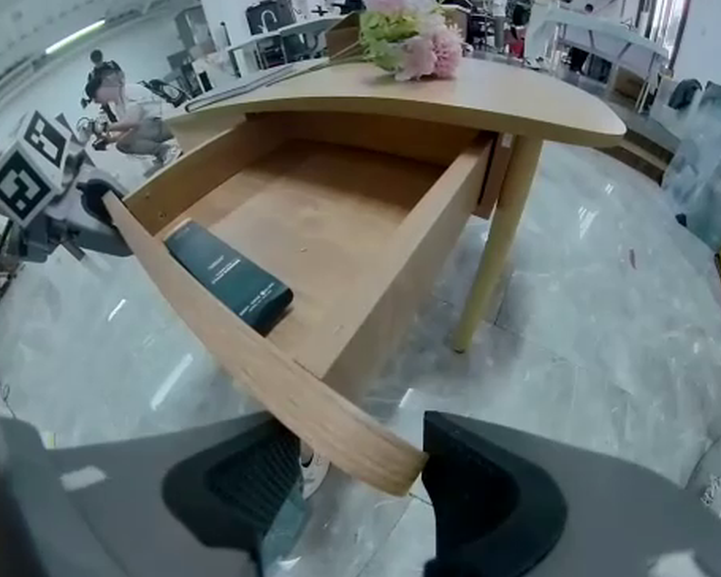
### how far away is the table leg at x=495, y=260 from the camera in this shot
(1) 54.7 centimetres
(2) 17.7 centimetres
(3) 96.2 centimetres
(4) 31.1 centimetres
(4) 31.1 centimetres

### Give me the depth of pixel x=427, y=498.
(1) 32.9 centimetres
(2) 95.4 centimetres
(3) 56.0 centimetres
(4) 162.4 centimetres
(1) 32.9 centimetres

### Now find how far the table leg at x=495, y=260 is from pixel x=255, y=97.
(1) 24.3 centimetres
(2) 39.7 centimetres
(2) 39.7 centimetres

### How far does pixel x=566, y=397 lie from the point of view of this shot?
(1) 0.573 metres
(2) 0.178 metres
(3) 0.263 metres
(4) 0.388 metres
(4) 0.388 metres

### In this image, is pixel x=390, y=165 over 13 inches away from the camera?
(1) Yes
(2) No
(2) No

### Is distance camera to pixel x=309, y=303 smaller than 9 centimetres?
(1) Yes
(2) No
(2) No

